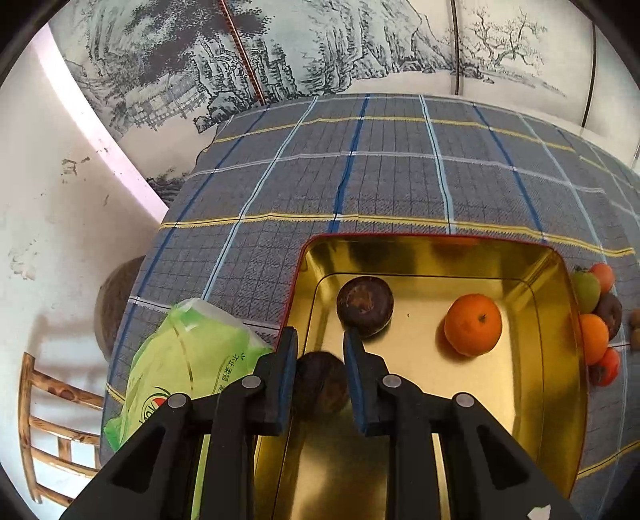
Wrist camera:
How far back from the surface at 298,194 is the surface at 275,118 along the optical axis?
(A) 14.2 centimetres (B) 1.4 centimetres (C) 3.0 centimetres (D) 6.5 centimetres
A
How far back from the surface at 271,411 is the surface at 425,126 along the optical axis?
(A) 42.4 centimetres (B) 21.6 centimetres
B
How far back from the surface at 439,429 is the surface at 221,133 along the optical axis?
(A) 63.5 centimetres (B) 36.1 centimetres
B
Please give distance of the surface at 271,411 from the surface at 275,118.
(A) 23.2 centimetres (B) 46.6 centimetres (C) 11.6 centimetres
B
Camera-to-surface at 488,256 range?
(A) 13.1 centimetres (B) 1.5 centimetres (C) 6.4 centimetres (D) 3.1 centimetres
A
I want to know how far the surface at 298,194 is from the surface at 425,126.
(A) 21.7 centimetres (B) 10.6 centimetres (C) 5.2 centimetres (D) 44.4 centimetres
A
